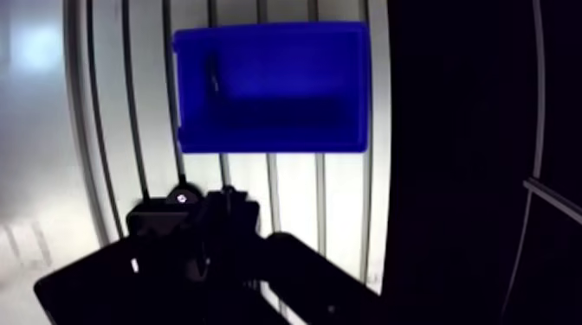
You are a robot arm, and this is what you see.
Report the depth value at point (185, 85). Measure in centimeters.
Roughly 28.9 cm

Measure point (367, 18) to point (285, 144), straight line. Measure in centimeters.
Roughly 16.0 cm

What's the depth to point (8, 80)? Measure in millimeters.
Roughly 311 mm

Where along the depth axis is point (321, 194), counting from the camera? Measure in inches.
Roughly 14.0 in

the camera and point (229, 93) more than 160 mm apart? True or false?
True

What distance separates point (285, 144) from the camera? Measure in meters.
Roughly 0.266 m

